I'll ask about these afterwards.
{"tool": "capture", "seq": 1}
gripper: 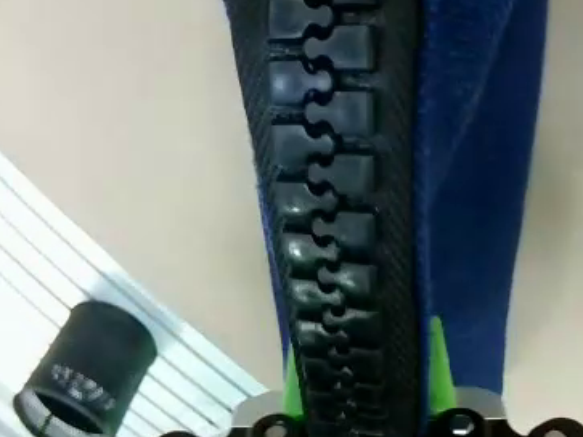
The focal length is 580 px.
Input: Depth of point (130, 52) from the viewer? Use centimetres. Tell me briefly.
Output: The depth at point (130, 52) is 17.5 centimetres.
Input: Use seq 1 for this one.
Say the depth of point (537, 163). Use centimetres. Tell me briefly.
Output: Point (537, 163) sits 16.7 centimetres from the camera.
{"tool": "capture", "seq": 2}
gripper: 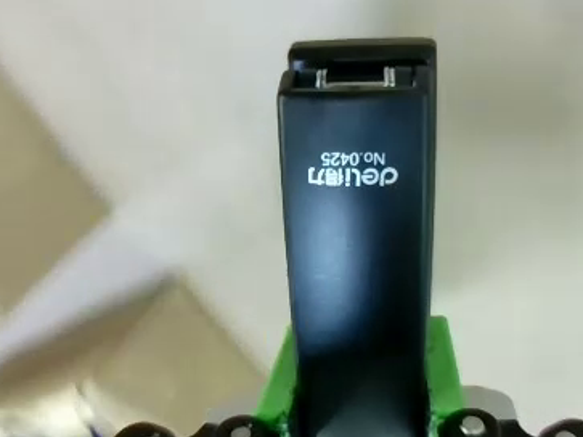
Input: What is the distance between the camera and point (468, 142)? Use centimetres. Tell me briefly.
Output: The image puts point (468, 142) at a depth of 19.7 centimetres.
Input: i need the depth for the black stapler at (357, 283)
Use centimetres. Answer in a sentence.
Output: In this image, the depth of the black stapler at (357, 283) is roughly 11.3 centimetres.
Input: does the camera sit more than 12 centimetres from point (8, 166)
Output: yep
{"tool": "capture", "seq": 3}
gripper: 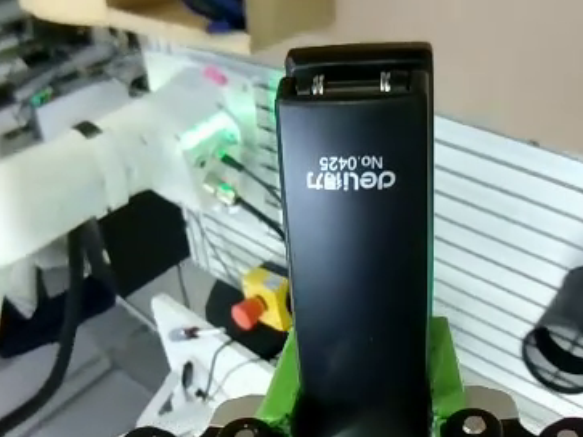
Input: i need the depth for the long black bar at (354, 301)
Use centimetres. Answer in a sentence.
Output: The z-distance from the camera to the long black bar at (354, 301) is 11.2 centimetres.
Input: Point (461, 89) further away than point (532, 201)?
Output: nope
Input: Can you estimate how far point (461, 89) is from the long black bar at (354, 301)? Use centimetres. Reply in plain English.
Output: Straight-line distance, the long black bar at (354, 301) to point (461, 89): 29.5 centimetres.
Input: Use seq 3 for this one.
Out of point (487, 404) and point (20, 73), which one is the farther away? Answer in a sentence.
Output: Of point (487, 404) and point (20, 73), the camera is farther from point (20, 73).
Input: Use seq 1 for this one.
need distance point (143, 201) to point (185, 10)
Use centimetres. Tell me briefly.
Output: From point (143, 201) to point (185, 10) it is 7.2 centimetres.
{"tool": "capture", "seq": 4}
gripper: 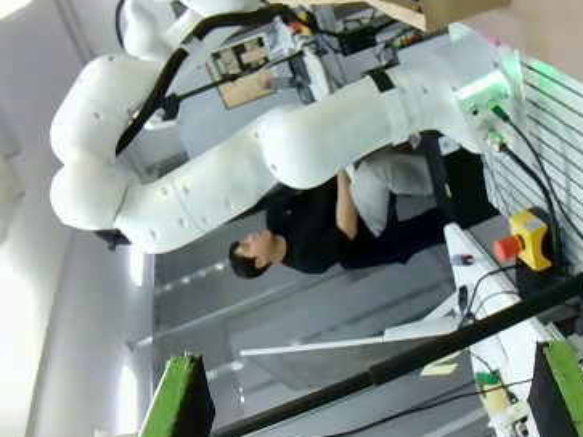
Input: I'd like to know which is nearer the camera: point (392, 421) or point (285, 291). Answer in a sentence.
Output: Of point (392, 421) and point (285, 291), the lower depth value goes to point (392, 421).
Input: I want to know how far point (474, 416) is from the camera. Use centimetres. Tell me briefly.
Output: The z-distance from the camera to point (474, 416) is 308.6 centimetres.
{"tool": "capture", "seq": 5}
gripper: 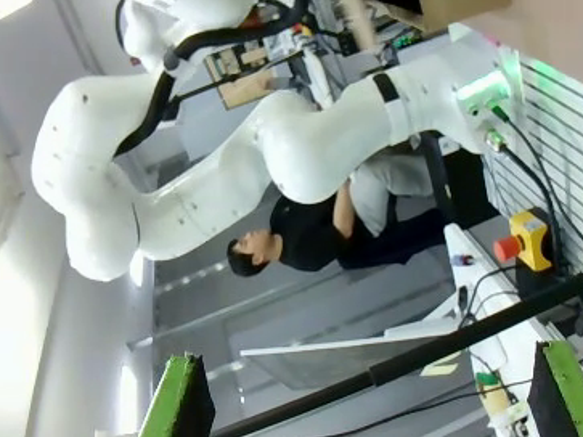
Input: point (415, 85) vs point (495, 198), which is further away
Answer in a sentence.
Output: Looking at point (415, 85) and point (495, 198), the one further back is point (495, 198).
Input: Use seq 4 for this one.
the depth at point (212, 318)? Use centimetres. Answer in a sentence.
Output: Relative to the camera, point (212, 318) sits at a depth of 452.4 centimetres.
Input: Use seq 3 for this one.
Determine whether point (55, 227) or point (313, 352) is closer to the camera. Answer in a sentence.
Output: Between point (55, 227) and point (313, 352), the one closer to the camera is point (313, 352).
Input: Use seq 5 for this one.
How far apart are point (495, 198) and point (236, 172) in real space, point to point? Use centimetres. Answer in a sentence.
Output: A string stretched from point (495, 198) to point (236, 172) would measure 56.4 centimetres.
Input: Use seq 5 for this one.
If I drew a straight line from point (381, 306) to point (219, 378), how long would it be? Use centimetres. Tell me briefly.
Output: The distance from point (381, 306) to point (219, 378) is 130.9 centimetres.
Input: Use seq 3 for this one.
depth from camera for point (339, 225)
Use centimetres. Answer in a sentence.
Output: Seen from the camera, point (339, 225) lies at a depth of 10.9 centimetres.
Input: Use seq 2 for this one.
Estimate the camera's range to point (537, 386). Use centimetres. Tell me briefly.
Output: The distance from the camera to point (537, 386) is 24.8 centimetres.
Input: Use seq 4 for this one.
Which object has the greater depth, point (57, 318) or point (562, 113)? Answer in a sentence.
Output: Comparing point (562, 113) and point (57, 318), the more distant object is point (57, 318).
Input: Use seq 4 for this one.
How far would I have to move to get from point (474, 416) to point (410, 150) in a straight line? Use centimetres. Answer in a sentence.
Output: A string stretched from point (474, 416) to point (410, 150) would measure 155.0 centimetres.
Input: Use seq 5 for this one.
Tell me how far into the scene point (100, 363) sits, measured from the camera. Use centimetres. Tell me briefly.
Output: Point (100, 363) lies at roughly 371.2 centimetres from the camera.
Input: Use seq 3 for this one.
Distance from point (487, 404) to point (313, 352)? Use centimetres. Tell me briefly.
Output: The distance from point (313, 352) to point (487, 404) is 3.7 centimetres.
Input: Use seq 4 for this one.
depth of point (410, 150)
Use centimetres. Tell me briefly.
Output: The z-distance from the camera to point (410, 150) is 301.4 centimetres.
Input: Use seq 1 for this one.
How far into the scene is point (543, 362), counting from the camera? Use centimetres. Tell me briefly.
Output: The range from the camera to point (543, 362) is 20.9 centimetres.
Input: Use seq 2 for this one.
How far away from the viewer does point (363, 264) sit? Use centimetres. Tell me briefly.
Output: The distance between the lens and point (363, 264) is 11.1 centimetres.
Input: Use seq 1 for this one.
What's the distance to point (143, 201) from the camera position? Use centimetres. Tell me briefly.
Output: Point (143, 201) is at a depth of 20.5 centimetres.
